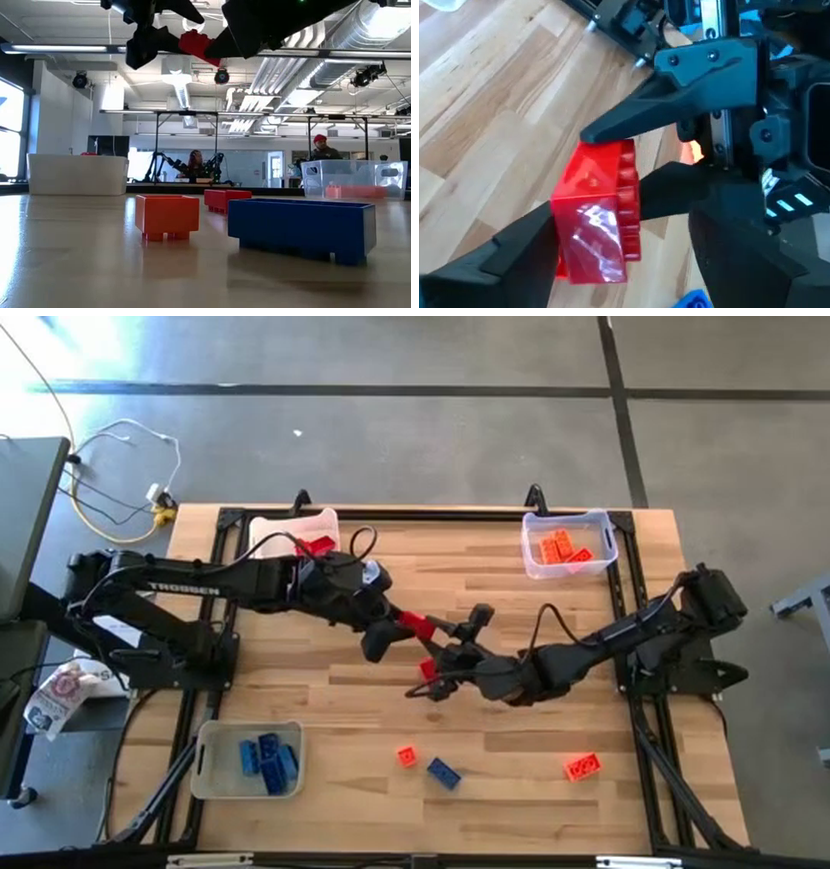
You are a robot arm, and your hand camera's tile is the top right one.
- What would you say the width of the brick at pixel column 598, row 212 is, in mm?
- About 28mm
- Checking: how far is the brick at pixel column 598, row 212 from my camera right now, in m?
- About 0.095m
